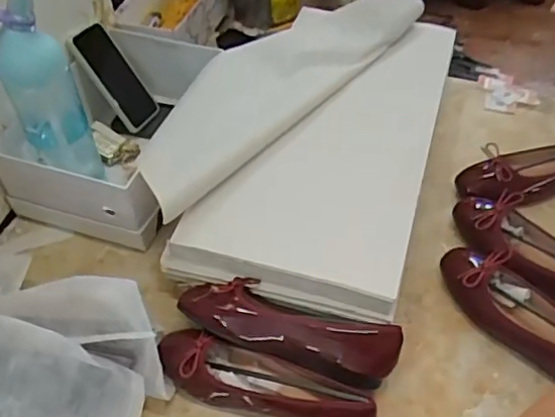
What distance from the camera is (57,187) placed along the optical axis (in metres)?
0.73

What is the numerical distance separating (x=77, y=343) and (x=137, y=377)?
68mm

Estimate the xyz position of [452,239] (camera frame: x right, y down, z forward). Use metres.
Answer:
(0.236, 0.042, 0.775)

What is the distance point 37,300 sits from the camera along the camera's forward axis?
0.60m

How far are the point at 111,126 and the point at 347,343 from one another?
1.664 feet

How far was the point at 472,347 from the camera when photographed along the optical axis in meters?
0.67

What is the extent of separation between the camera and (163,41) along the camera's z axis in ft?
2.78

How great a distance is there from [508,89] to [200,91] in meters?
0.57

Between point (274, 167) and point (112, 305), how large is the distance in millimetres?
295

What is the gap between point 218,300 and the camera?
643mm

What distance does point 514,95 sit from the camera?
3.150 feet

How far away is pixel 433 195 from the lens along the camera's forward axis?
0.80 meters

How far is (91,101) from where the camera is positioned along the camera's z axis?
87.1 cm

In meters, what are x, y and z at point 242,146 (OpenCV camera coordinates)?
(-0.044, -0.078, 0.737)

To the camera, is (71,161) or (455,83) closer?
(71,161)

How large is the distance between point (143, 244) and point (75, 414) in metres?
0.27

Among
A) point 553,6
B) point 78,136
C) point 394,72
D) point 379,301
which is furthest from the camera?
point 553,6

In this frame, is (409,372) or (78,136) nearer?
(409,372)

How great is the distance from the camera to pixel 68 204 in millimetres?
749

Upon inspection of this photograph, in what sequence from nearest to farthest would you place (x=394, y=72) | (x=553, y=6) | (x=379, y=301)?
1. (x=379, y=301)
2. (x=394, y=72)
3. (x=553, y=6)

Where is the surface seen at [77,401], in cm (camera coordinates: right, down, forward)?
(-18.3, 17.6, 54.3)

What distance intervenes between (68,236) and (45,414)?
302 millimetres
